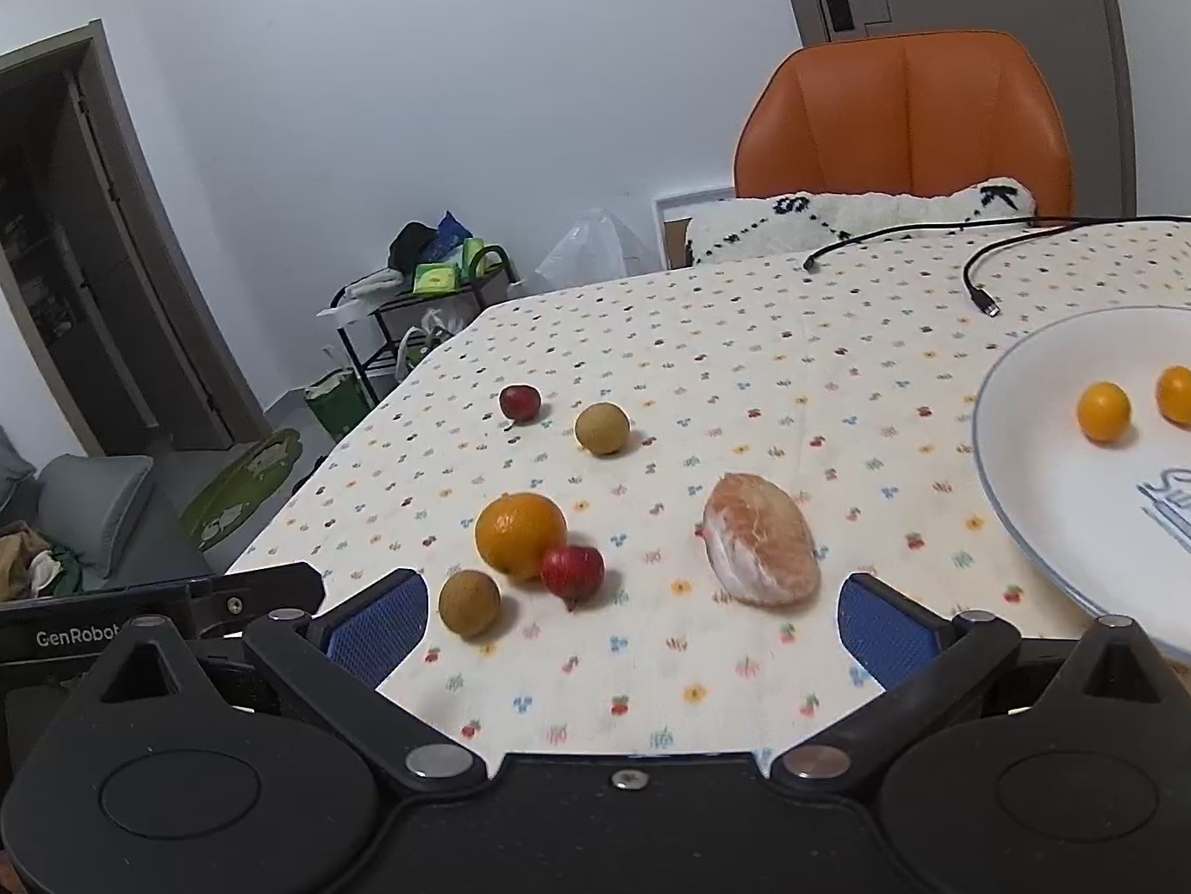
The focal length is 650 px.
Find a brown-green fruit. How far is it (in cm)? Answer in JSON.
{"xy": [603, 430], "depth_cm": 32.3}
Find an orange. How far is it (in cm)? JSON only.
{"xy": [517, 528], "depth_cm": 25.3}
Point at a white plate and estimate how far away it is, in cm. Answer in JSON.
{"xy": [1073, 500], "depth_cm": 20.2}
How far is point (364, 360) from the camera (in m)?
2.163
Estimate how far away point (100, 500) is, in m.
1.134
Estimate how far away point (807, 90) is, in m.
0.791
